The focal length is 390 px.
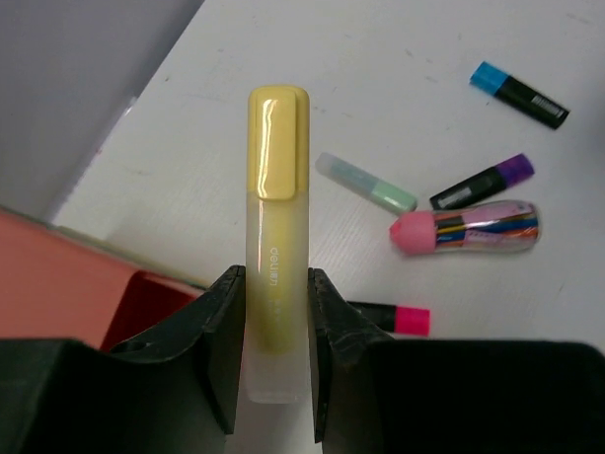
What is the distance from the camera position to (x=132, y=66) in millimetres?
500

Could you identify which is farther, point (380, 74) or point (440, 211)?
point (380, 74)

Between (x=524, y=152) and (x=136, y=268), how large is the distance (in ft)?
1.315

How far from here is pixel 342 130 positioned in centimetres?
45.5

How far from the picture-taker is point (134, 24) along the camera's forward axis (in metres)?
0.476

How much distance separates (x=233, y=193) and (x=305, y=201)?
12.62 inches

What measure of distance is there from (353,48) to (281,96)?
0.390 metres

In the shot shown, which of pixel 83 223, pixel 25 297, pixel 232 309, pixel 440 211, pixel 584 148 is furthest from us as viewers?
pixel 83 223

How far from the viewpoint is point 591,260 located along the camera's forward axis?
1.254 feet

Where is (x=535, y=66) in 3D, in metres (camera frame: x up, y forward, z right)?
(0.179, 0.439, 0.261)

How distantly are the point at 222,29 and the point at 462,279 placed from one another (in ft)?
1.427

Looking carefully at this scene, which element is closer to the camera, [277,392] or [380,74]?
[277,392]

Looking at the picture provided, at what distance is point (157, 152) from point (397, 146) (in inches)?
11.54

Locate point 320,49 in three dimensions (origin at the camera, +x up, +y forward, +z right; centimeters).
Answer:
(22.1, 48.7, 2.2)

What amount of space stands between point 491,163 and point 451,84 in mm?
104

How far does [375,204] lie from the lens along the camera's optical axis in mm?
427

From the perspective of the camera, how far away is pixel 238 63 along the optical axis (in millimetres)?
500

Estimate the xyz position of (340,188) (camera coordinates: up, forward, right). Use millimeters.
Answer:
(44, 438, 42)

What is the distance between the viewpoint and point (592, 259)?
0.382 m

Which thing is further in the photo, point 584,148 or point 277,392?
point 584,148

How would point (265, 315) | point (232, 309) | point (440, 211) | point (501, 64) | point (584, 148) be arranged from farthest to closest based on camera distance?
point (501, 64)
point (584, 148)
point (440, 211)
point (265, 315)
point (232, 309)

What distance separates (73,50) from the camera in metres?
0.421

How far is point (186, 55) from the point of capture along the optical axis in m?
0.516
